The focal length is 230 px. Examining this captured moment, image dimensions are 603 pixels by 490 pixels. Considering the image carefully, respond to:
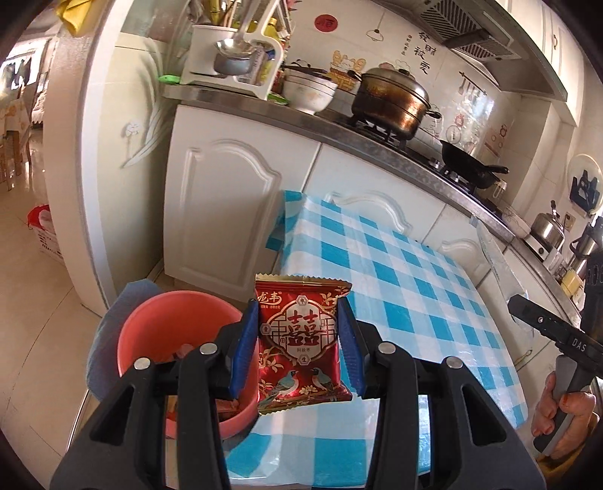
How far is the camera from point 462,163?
695mm

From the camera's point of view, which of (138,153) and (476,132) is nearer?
(138,153)

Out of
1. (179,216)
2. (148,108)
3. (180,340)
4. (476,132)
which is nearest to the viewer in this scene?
(180,340)

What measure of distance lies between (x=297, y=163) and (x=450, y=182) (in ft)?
1.463

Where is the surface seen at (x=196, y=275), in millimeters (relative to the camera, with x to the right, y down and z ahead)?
(-376, 109, 796)

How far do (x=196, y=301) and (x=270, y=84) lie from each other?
0.492m

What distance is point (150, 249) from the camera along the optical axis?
30.54 inches

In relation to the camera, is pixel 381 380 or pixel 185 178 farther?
pixel 185 178

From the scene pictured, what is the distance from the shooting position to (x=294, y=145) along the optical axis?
1.750 feet

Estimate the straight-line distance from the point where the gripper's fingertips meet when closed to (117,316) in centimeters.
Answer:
32.2

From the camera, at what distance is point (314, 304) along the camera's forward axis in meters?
0.117

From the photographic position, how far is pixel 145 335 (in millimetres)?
293

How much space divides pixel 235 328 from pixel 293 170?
0.531 meters

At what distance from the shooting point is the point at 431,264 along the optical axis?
0.565m

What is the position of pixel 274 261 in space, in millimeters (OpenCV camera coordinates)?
(-76, 48, 733)

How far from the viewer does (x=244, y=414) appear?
0.216 meters

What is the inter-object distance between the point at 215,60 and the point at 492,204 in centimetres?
129.2

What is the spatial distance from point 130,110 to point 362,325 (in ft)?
2.168

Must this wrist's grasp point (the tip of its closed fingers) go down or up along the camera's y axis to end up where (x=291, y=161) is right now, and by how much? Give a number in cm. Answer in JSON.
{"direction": "up", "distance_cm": 24.8}

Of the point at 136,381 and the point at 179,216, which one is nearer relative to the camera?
the point at 136,381

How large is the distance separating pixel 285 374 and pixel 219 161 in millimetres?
580

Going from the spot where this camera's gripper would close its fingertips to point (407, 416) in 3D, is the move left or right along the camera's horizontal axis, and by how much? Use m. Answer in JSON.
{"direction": "right", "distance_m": 0.030}

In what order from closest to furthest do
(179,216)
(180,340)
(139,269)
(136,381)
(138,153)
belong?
(136,381) < (180,340) < (138,153) < (179,216) < (139,269)

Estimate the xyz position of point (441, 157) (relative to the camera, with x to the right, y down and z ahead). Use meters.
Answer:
(0.747, -0.463, 0.975)

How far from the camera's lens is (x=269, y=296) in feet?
0.389

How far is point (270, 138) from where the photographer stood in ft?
1.727

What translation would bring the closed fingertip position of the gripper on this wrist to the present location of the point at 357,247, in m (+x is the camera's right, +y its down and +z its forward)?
(0.124, -0.031, 0.340)
